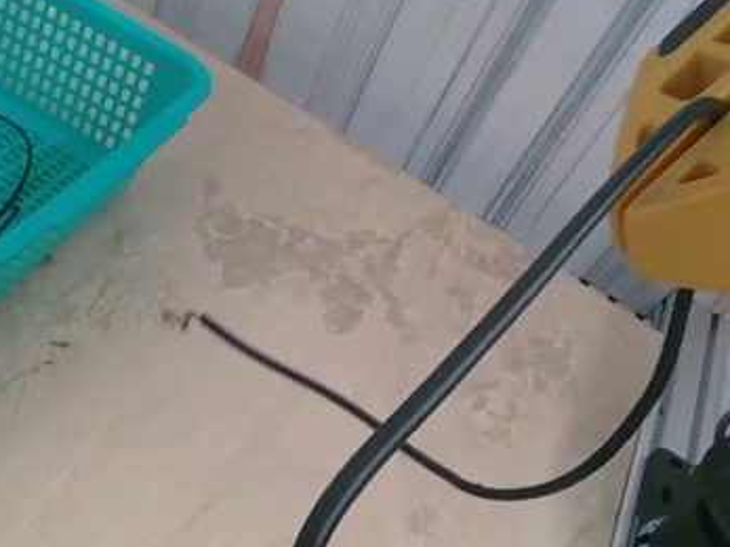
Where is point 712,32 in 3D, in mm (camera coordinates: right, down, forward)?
(65, -45, 163)

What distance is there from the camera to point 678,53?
16.5cm

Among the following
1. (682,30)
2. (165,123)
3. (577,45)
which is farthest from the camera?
(577,45)

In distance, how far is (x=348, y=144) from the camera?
770 millimetres

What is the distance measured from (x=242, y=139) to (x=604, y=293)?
0.35 m

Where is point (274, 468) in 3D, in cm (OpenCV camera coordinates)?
(-5.7, 12.2, 50.5)

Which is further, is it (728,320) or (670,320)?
(728,320)

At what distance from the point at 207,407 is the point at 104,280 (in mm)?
118

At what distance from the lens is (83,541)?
0.42 metres

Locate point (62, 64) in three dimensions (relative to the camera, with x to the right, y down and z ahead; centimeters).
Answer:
(-22.7, -15.7, 60.1)

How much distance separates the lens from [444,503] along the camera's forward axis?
537mm

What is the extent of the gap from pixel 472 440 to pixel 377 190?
254mm

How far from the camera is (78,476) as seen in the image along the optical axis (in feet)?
1.47

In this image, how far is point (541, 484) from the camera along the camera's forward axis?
0.58 meters

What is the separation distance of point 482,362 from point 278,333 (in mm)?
165

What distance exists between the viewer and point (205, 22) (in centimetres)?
85.0

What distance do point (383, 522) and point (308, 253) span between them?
0.23m

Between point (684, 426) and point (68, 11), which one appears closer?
point (68, 11)

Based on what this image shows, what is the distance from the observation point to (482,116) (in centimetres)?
79.1

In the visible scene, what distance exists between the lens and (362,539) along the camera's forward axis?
0.49 meters

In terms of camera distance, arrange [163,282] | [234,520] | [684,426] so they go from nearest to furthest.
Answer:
[234,520] → [163,282] → [684,426]

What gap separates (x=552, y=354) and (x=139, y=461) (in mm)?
355
